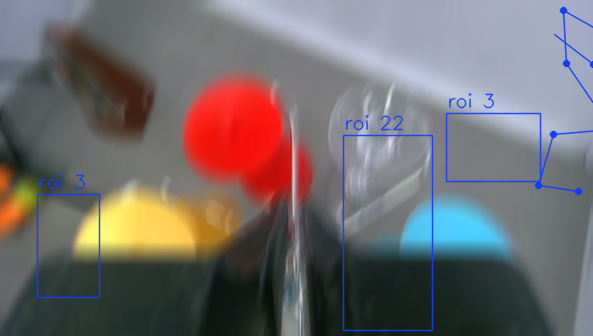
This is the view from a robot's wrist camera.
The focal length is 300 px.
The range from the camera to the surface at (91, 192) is 53.1 centimeters.
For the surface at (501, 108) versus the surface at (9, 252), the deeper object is the surface at (501, 108).
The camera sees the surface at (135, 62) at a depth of 61.7 centimeters.
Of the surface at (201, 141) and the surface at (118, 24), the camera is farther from the surface at (118, 24).
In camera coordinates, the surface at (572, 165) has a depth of 59.0 centimeters.
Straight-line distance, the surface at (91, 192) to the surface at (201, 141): 43.6 centimeters.
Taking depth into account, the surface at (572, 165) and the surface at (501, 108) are 17.5 centimeters apart.
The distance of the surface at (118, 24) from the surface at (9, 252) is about 48.2 centimeters.
